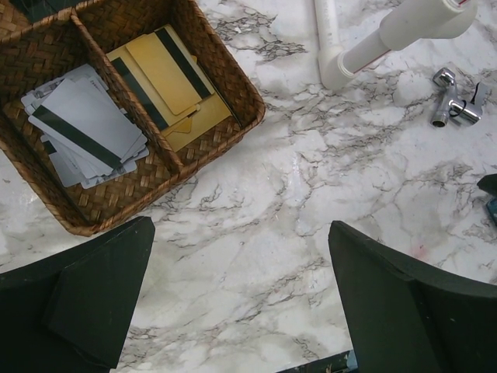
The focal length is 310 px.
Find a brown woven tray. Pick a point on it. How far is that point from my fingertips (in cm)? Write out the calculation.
Where the fingertips would meet: pixel (237, 228), depth ≈ 14.9 cm
Brown woven tray: pixel (73, 38), depth ≈ 25.9 cm
Ahead = object depth - fingertip depth = 25.9 - 14.9 = 11.0 cm
Right of the fingertips ≈ -14.6 cm
Down from the fingertips ≈ -14.9 cm
Total distance = √(ahead² + right² + down²) = √(11.0² + (-14.6)² + (-14.9)²) = 23.6 cm
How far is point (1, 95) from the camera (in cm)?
26.4
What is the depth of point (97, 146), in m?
0.290
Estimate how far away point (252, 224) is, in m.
0.345
